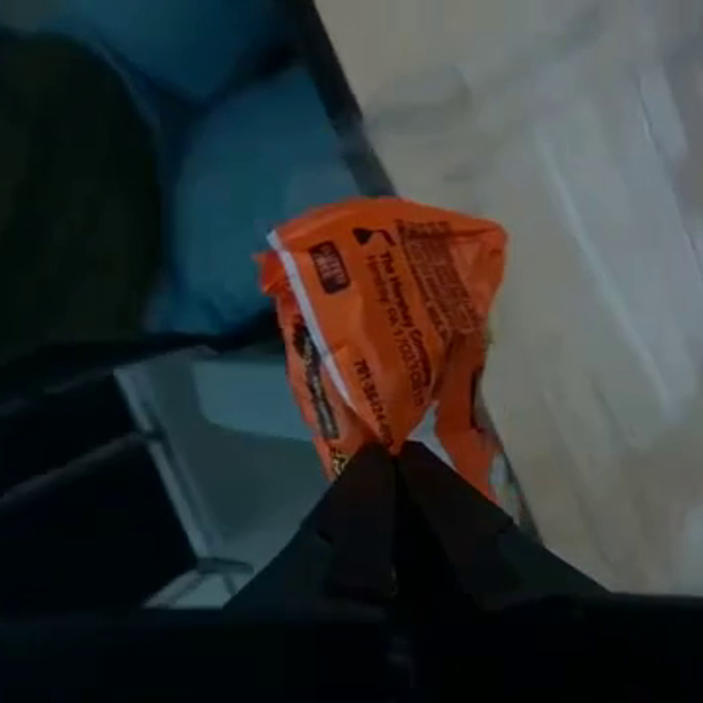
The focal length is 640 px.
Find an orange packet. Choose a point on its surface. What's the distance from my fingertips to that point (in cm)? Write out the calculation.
Where the fingertips would meet: at (383, 462), depth ~ 10.9 cm
Orange packet: at (383, 264), depth ~ 10.5 cm
Ahead = object depth - fingertip depth = 10.5 - 10.9 = -0.4 cm
Right of the fingertips ~ 0.0 cm
Down from the fingertips ~ -3.3 cm
Distance = sqrt(ahead**2 + right**2 + down**2) = sqrt((-0.4)**2 + 0.0**2 + (-3.3)**2) = 3.3 cm
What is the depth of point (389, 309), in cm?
10.3
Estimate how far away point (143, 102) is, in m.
0.65
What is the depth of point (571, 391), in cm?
29.8
